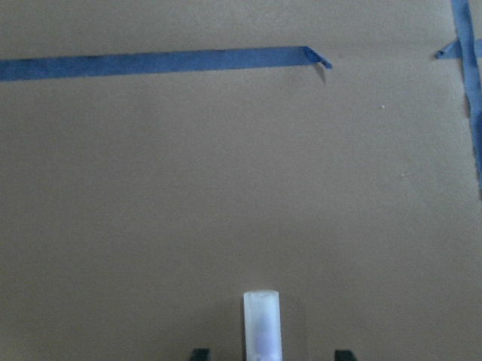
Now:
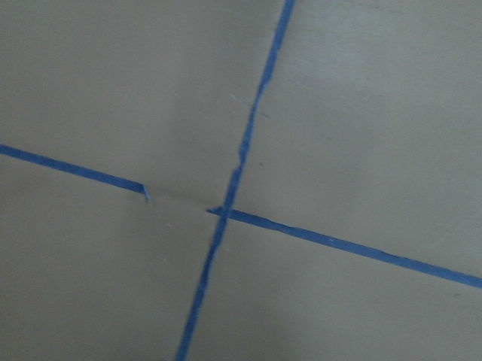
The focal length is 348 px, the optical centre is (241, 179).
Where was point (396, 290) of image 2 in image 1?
out of view
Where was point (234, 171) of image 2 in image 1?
out of view
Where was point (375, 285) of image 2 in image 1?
out of view
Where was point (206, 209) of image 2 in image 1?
[433, 54]
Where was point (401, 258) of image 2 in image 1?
out of view
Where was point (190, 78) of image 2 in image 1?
out of view
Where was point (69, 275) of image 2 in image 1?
[229, 285]
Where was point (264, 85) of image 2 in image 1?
out of view
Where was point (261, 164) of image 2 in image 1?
out of view
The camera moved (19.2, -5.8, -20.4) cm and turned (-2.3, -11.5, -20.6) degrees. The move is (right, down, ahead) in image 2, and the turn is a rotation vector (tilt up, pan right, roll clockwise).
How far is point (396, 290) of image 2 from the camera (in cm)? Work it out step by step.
In image 1: out of view, so can't triangulate
Depth by eye ~ 34.7 cm
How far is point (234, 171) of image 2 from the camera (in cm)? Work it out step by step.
In image 1: out of view, so can't triangulate
Depth by eye ~ 36.1 cm
